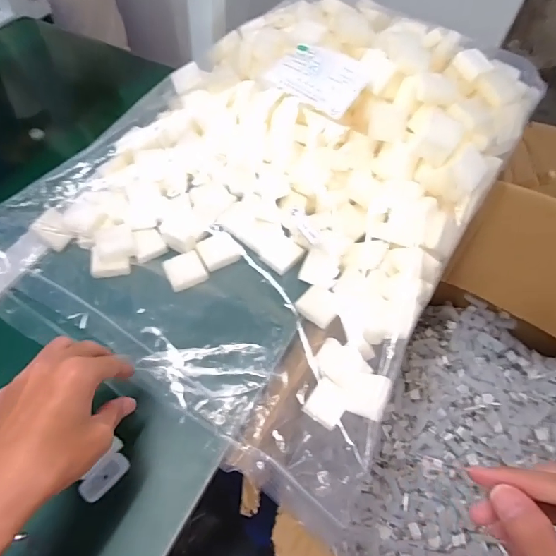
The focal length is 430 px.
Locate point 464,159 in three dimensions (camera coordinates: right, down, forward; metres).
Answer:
(0.201, -0.127, 0.478)

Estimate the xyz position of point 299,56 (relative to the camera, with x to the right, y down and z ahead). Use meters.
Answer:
(0.024, -0.251, 0.500)

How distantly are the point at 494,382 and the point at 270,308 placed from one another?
466mm

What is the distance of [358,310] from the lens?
0.464 m

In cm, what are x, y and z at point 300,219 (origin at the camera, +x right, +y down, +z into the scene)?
(2.4, -6.2, 46.7)

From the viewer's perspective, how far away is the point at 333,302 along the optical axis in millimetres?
471

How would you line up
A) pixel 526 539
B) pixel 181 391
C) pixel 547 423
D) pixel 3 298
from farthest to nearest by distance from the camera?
pixel 547 423, pixel 3 298, pixel 181 391, pixel 526 539

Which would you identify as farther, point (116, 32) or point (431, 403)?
point (116, 32)

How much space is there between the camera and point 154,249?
0.496 metres

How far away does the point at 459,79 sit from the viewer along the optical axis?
1.777ft

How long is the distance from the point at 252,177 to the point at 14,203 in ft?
0.904

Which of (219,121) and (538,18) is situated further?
(538,18)

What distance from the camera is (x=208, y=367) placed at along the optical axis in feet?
1.409

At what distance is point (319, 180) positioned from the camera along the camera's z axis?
0.524 metres

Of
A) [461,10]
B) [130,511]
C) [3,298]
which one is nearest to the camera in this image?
[130,511]

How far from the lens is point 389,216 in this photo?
492mm

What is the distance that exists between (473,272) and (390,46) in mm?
347

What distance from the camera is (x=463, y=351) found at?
0.763 meters

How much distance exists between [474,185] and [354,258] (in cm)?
14.9

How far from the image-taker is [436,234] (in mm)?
468

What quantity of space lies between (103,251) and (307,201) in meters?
0.241

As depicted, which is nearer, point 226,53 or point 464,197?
point 464,197

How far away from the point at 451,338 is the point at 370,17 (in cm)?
51.7
